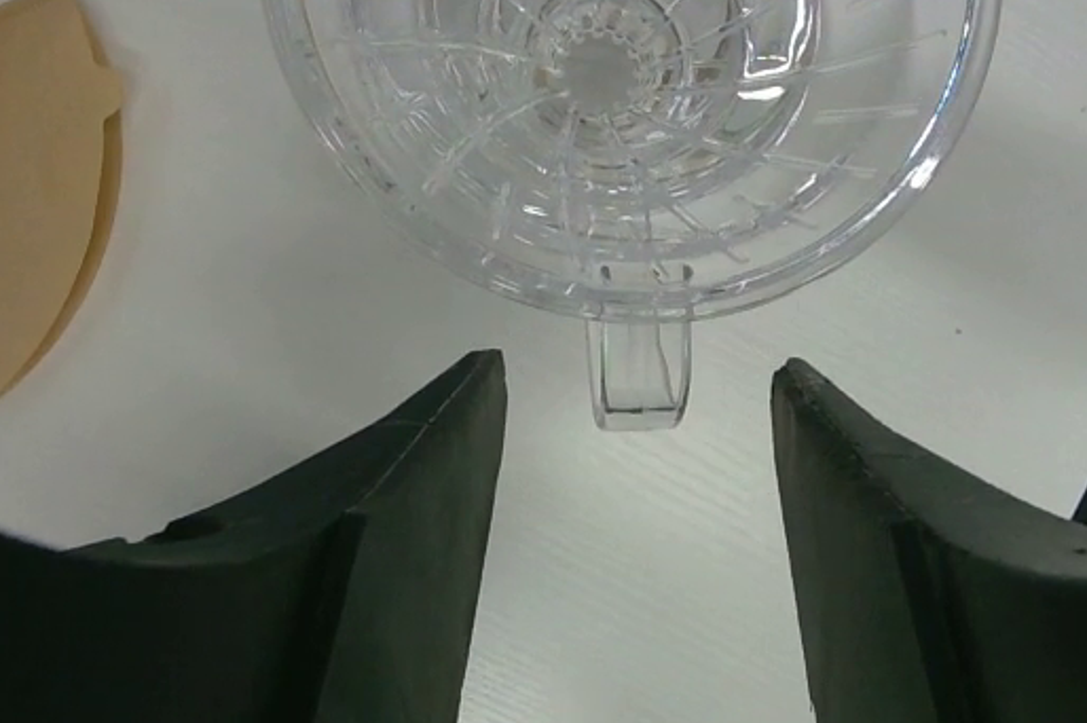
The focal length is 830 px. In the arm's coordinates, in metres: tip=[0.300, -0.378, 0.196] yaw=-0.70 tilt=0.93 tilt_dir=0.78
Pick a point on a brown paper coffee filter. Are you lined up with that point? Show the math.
Brown paper coffee filter: pixel (32, 98)
Going straight down, the gripper lands at: (589, 348)
Error right in the image ≈ -0.195 m
Error up in the image ≈ 0.089 m
Image right, in the arm's axes = (cos(yaw), sin(yaw)) = (cos(-0.70), sin(-0.70)) = (0.765, -0.644)
Image up, in the arm's axes = (-sin(yaw), cos(yaw)) = (0.644, 0.765)
Move = error right * image right + error up * image up = -0.195 * (0.765, -0.644) + 0.089 * (0.644, 0.765) = (-0.092, 0.194) m
Goal = tip + move = (0.300, -0.378) + (-0.092, 0.194) = (0.208, -0.184) m
Length of the move = sqrt((-0.092)^2 + 0.194^2) = 0.215 m
Lined up (within 0.02 m)? 0.215 >= 0.02, so no
